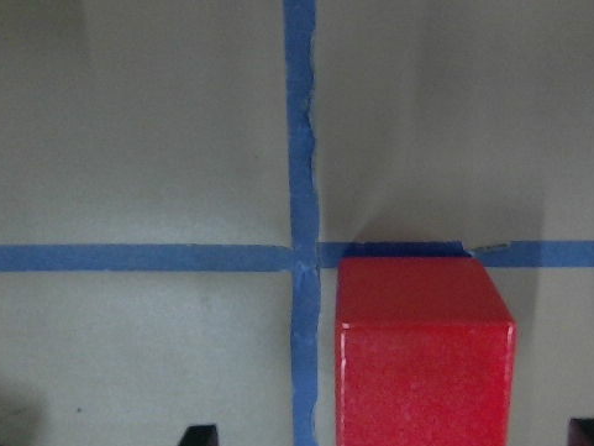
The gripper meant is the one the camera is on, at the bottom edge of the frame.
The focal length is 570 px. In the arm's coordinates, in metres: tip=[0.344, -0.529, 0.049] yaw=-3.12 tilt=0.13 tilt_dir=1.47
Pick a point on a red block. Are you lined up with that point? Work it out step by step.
Red block: pixel (425, 325)
Going straight down, the gripper lands at: (388, 429)
Offset right in the picture ≈ 0.011 m
Offset up in the picture ≈ 0.031 m
Picture right, in the arm's axes = (cos(yaw), sin(yaw)) = (cos(-3.12), sin(-3.12)) = (-1.000, -0.022)
Picture up, in the arm's axes = (-sin(yaw), cos(yaw)) = (0.022, -1.000)
Move = offset right · picture right + offset up · picture up = 0.011 · (-1.000, -0.022) + 0.031 · (0.022, -1.000) = (-0.010, -0.031) m
New position = tip + move = (0.344, -0.529) + (-0.010, -0.031) = (0.334, -0.560) m
Distance to move = √((-0.010)² + (-0.031)²) = 0.033 m
Lined up (within 0.02 m)? 0.033 ≥ 0.02, so no
